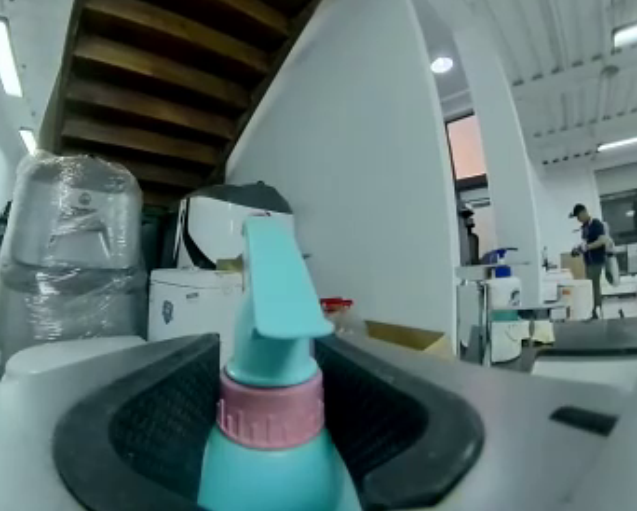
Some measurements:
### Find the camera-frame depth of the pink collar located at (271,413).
approximately 0.08 metres

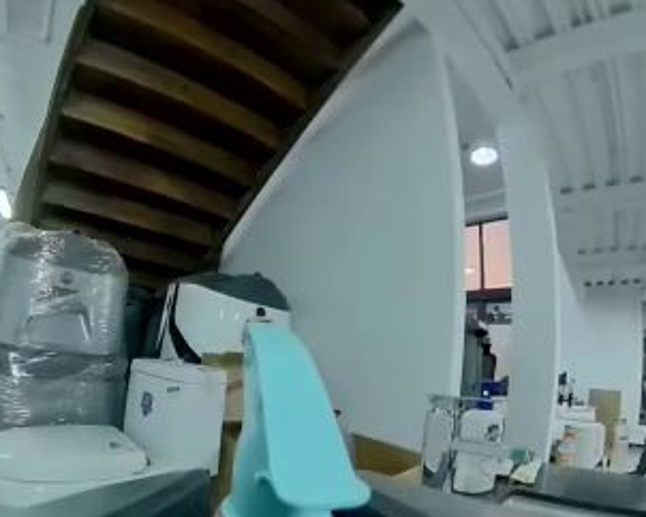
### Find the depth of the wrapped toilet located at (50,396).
approximately 0.74 metres

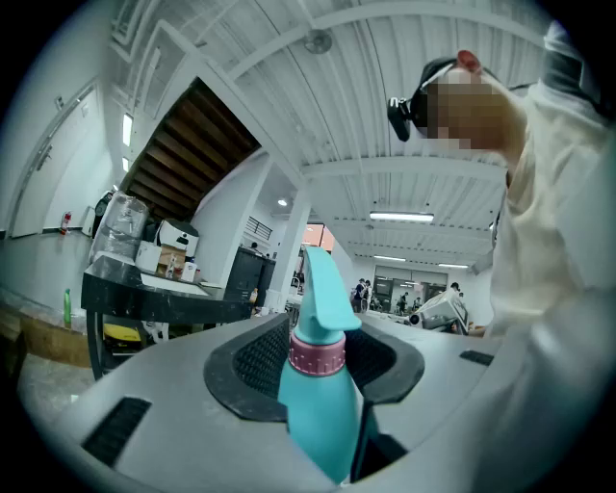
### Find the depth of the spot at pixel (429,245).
approximately 3.82 metres

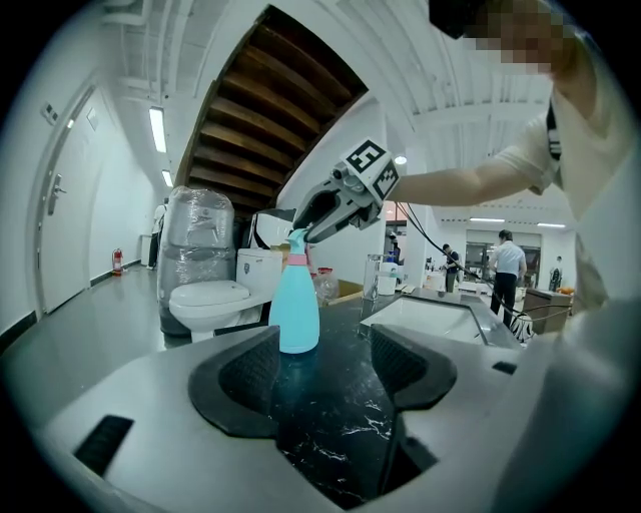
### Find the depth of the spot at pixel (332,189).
approximately 0.25 metres

